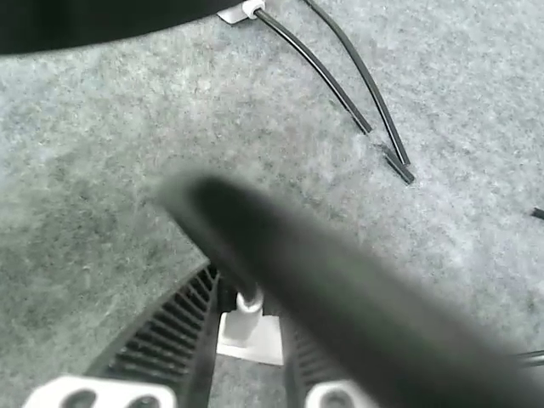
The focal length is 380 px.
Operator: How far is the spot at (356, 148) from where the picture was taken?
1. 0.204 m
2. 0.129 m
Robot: 1.
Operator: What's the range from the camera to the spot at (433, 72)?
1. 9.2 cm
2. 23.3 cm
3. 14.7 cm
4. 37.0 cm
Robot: 2.
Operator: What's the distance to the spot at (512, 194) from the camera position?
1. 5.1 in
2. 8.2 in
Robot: 2.
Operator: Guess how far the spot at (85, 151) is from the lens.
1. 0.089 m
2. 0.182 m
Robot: 2.
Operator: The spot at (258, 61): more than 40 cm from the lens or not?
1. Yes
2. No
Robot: 2.
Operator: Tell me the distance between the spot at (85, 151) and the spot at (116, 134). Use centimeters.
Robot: 1.6 cm.
